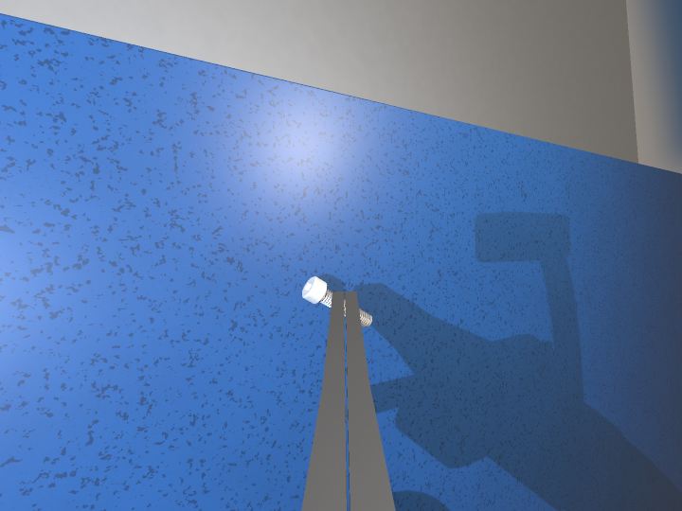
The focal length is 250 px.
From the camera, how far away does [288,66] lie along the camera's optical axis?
3.320 ft

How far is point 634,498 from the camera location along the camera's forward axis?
1.102 ft

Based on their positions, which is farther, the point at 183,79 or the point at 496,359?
the point at 496,359

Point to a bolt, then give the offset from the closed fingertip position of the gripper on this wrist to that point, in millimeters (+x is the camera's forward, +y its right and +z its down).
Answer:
[325,297], offset (1, -10, 0)

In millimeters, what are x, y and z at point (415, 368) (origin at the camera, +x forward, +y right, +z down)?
(165, 49, 75)

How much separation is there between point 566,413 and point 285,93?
382mm

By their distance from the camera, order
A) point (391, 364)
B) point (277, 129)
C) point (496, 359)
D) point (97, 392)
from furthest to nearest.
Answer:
point (496, 359), point (391, 364), point (277, 129), point (97, 392)

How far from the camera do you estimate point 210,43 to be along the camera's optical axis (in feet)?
2.896

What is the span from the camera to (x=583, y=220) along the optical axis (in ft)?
0.953

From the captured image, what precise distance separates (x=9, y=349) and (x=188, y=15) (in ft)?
4.000

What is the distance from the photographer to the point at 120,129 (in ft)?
0.323

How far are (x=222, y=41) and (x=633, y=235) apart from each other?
4.112 ft

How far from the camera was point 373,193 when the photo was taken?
0.154 m

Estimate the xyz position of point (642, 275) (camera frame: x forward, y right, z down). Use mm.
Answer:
(379, 458, 31)

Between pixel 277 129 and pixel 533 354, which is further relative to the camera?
pixel 533 354

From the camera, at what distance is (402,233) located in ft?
0.535

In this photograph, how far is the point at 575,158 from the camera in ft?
0.935

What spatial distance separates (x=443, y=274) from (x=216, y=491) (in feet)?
0.564
